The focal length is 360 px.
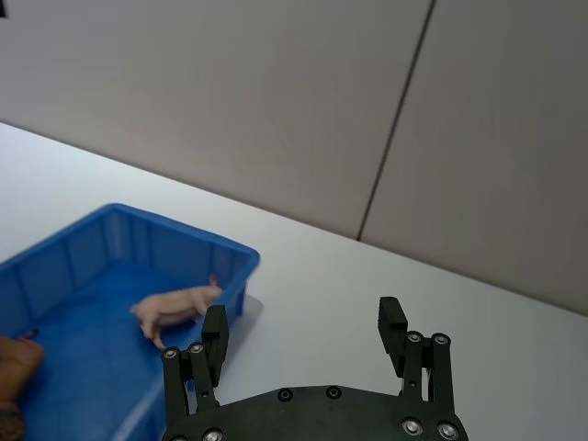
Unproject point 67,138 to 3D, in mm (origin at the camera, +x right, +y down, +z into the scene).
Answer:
(-394, -145, 629)

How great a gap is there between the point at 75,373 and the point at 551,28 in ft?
1.792

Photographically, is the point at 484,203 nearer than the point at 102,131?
Yes

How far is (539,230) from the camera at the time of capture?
0.455 m

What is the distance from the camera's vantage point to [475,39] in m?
0.390

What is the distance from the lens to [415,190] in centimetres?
48.6

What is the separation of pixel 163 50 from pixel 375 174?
13.52 inches

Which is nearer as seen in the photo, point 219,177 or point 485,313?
point 485,313

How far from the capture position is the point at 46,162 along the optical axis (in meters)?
0.569

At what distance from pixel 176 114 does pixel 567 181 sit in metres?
0.526

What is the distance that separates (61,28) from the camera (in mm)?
539

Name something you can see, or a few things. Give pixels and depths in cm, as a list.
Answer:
- box (64,258): 33.1 cm
- pig (175,306): 32.9 cm

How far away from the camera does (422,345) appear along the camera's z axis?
0.147 metres

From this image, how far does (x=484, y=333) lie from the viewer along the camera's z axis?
1.367 feet

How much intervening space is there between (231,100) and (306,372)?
0.370 metres

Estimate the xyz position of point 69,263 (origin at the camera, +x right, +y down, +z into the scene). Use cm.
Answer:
(-21.0, 4.0, 33.8)

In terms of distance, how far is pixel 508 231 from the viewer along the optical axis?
470 millimetres

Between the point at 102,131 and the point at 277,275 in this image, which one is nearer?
the point at 277,275
